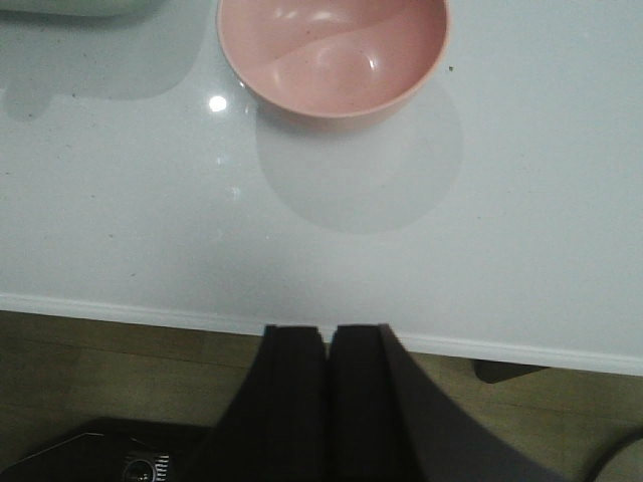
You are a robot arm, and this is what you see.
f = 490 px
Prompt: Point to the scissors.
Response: scissors not found

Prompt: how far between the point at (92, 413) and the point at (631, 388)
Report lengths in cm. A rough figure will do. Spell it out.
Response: one hundred eight centimetres

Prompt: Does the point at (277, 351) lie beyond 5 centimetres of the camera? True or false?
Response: true

